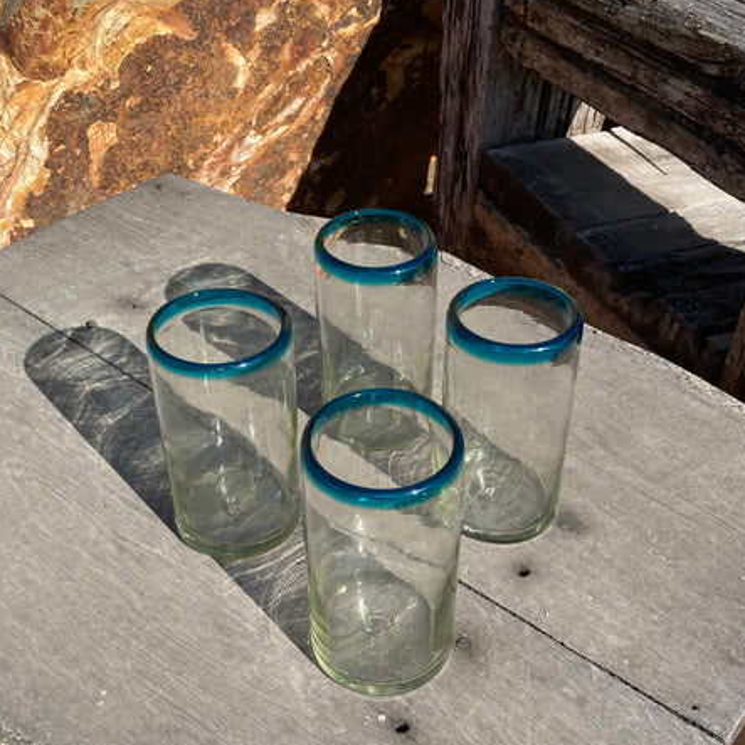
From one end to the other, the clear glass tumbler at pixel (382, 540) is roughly 16 cm.
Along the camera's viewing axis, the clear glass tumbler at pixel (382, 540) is 74 cm out.
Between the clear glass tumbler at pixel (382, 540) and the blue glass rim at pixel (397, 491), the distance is 7 cm.
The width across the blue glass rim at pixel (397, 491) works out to 8 cm.
